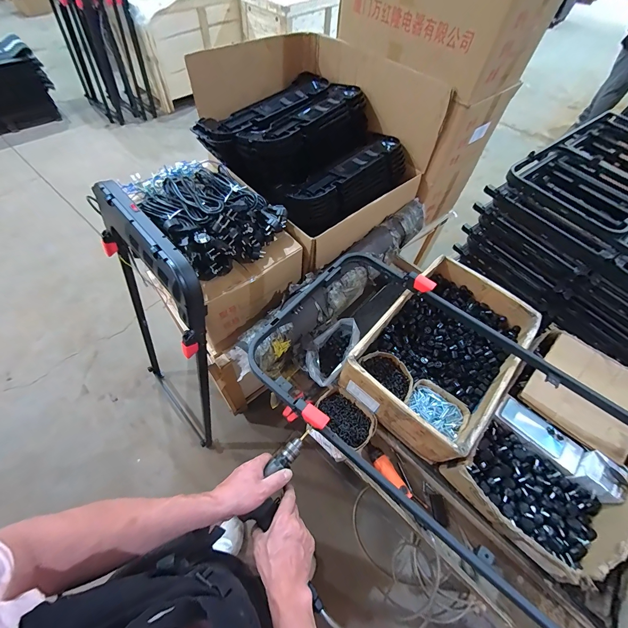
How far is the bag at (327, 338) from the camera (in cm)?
91.2
